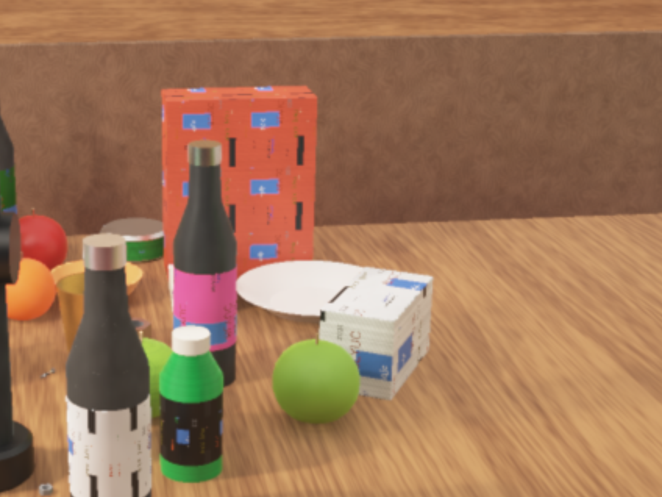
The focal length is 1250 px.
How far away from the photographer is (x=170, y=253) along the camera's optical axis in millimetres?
1437

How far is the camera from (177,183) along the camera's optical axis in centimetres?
141.2

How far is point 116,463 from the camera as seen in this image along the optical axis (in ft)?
2.87

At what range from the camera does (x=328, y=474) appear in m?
1.03

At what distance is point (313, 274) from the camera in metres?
1.45

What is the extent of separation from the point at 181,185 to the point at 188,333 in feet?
1.49

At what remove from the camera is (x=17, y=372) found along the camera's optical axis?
119.0cm

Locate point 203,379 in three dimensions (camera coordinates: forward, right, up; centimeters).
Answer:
(98.0, -10.0, -10.3)

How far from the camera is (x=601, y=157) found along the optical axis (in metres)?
1.84

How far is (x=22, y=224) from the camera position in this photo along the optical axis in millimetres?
1420

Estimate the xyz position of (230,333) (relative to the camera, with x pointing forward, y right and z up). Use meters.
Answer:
(1.167, -0.094, -0.080)

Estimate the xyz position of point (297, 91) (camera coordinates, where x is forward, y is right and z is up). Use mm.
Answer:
(1441, -39, 181)

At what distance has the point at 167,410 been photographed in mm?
988
